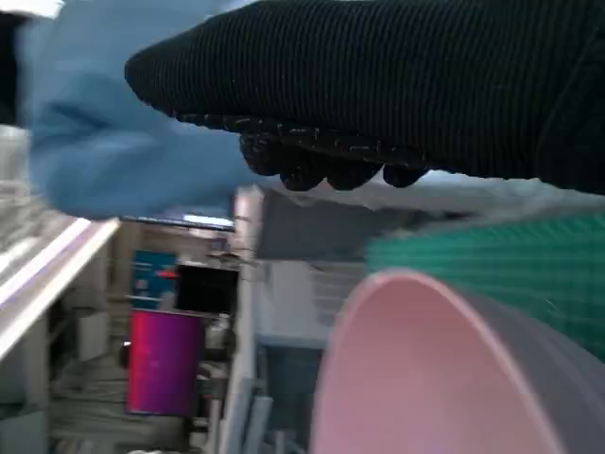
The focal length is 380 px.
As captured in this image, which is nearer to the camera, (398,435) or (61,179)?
(398,435)

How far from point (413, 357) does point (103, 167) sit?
34.8 centimetres

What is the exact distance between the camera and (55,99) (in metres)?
0.391

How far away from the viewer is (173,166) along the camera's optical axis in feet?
1.356

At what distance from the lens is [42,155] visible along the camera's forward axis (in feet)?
1.292

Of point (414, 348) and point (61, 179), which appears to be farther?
point (61, 179)

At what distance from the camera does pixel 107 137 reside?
399 millimetres

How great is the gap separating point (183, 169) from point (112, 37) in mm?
155

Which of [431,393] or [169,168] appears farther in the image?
[169,168]

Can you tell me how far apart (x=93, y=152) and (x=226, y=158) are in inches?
5.38

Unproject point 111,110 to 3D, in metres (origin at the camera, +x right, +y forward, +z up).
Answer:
(-0.199, 0.397, 0.121)

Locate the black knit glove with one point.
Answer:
(397, 95)

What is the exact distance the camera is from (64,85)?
39.3 centimetres

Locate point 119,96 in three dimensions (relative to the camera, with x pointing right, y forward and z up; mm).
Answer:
(-191, 398, 136)

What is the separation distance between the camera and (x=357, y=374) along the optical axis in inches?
9.81

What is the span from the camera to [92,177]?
39.3 centimetres

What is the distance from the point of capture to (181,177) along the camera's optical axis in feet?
1.367

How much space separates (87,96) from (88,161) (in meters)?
0.067
